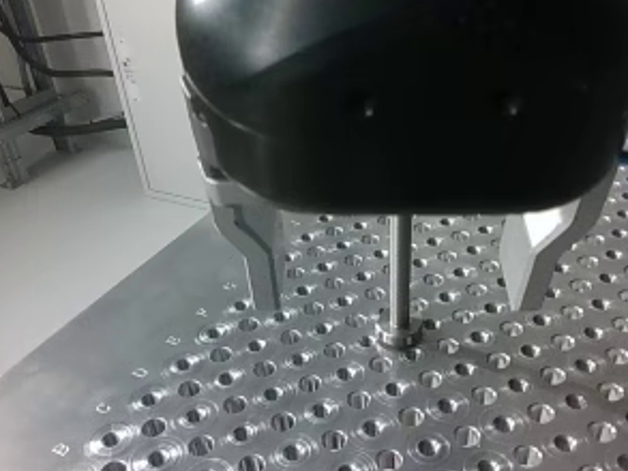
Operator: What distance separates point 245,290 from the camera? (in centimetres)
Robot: 29.3 cm.
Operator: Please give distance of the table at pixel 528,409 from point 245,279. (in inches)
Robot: 5.4 in.
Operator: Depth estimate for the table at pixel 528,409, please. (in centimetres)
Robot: 22.3 cm.
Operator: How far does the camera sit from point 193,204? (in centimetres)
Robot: 173.9 cm.
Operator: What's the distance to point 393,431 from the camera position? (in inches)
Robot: 8.6 in.
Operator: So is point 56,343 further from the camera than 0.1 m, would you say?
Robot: Yes.
